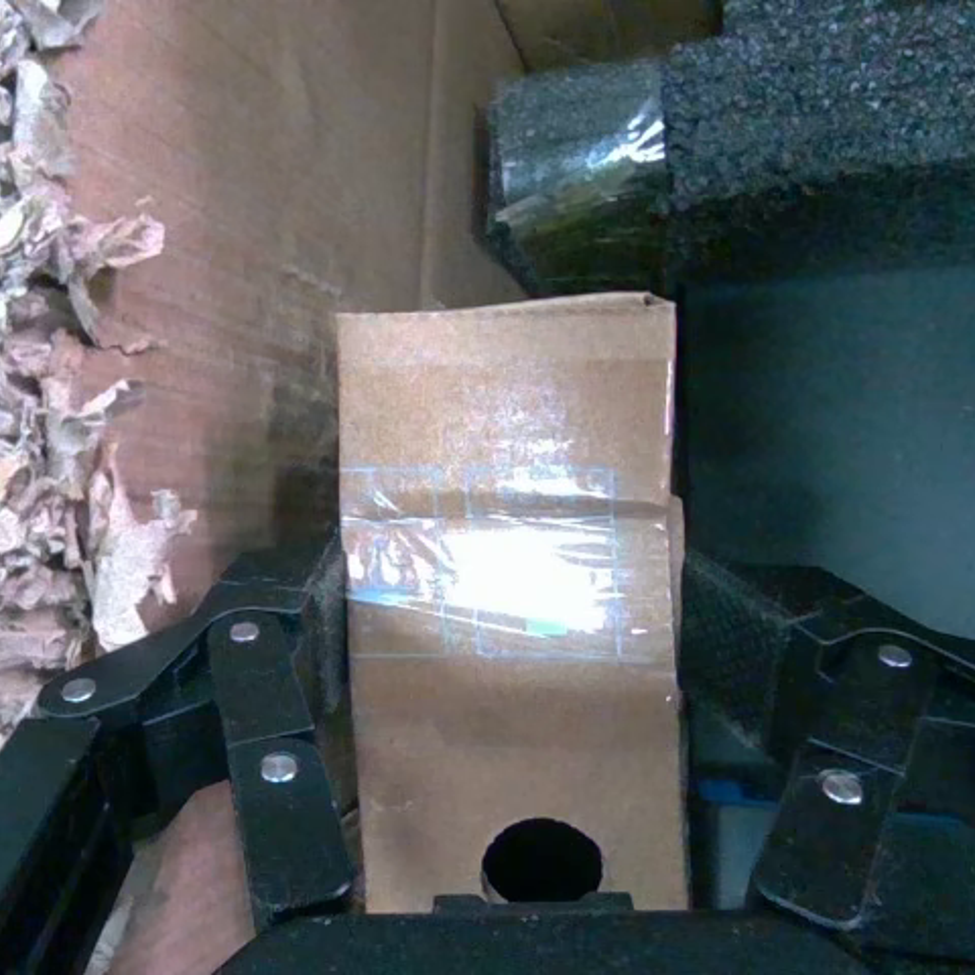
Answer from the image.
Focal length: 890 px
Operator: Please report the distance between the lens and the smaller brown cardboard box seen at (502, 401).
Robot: 0.141 m
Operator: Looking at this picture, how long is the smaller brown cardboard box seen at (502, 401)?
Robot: 0.082 m
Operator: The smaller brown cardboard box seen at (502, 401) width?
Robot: 0.051 m
